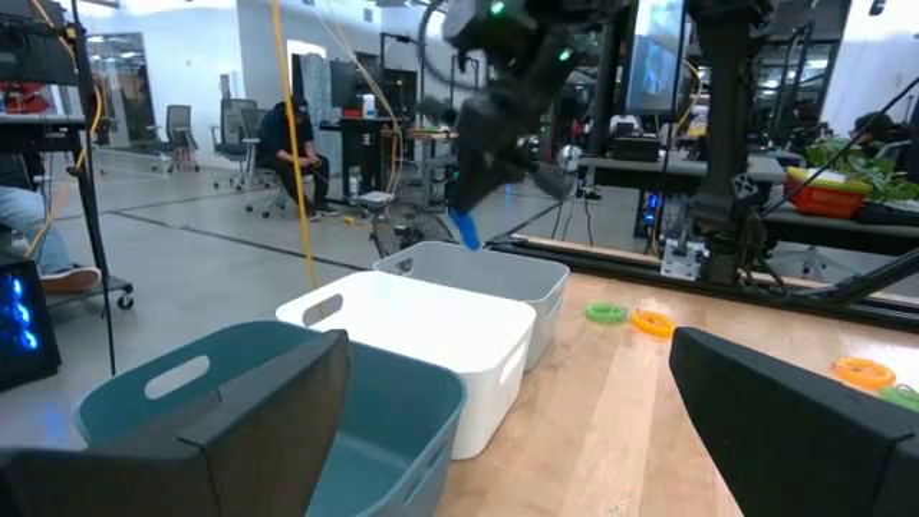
The distance from the gripper fingertips to the teal bin seen at (384, 473) is what, in inches? No need to be exact. Spell it out. -> Ten inches.
Along the approach vector, what's the offset from the TCP to the white bin seen at (461, 329), in inches? No need to be exact. Spell it out. -> Twelve inches.
need to line the fingers up with the white bin seen at (461, 329), which way, left or right? -> Left.
